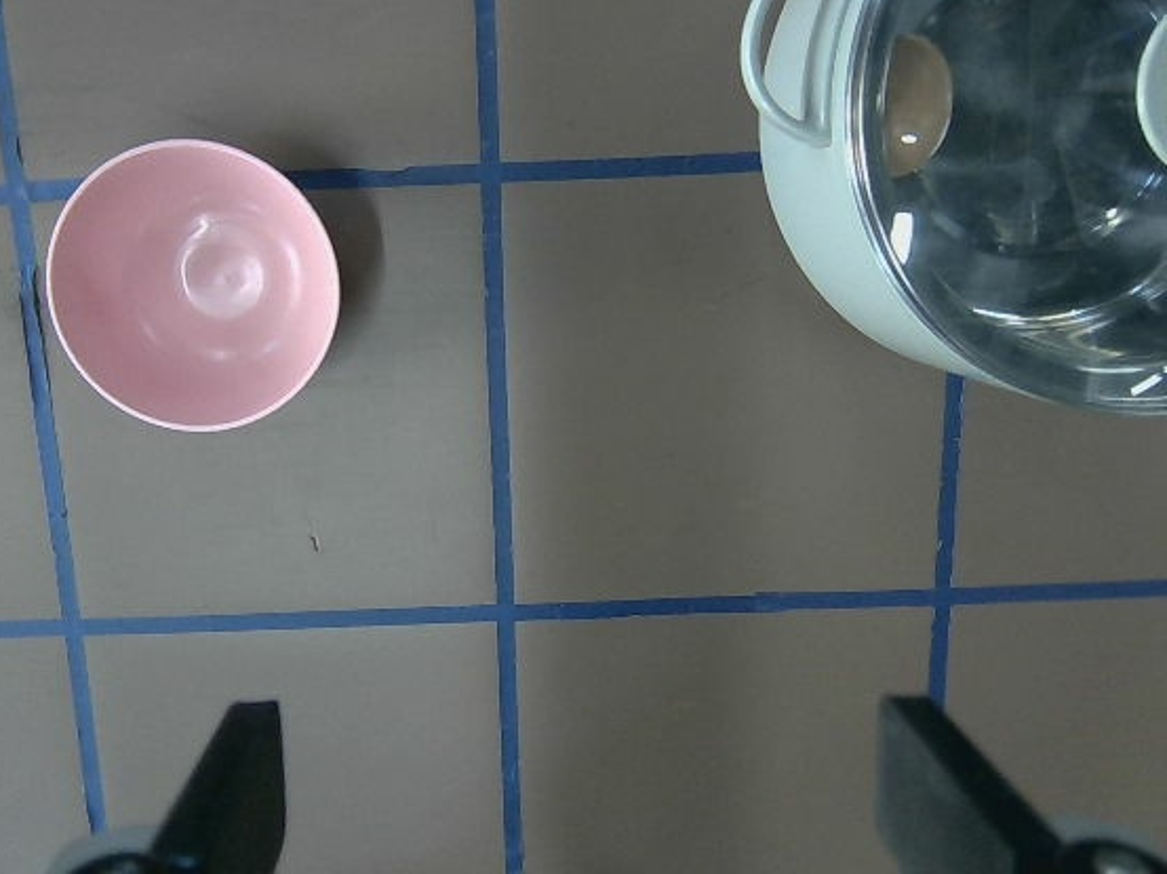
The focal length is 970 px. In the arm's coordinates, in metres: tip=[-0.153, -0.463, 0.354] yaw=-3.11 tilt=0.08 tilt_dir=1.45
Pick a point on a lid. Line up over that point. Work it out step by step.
Lid: pixel (1010, 43)
Where the gripper would land: (530, 357)
Offset right in the picture ≈ 0.220 m
Offset up in the picture ≈ 0.152 m
Picture right, in the arm's axes = (cos(yaw), sin(yaw)) = (cos(-3.11), sin(-3.11)) = (-1.000, -0.032)
Picture up, in the arm's axes = (-sin(yaw), cos(yaw)) = (0.032, -1.000)
Move = offset right × picture right + offset up × picture up = 0.220 × (-1.000, -0.032) + 0.152 × (0.032, -1.000) = (-0.215, -0.159) m
New position = tip + move = (-0.153, -0.463) + (-0.215, -0.159) = (-0.368, -0.622) m
Length of the move = √((-0.215)² + (-0.159)²) = 0.267 m
Lined up already (within 0.02 m)? 0.267 ≥ 0.02, so no
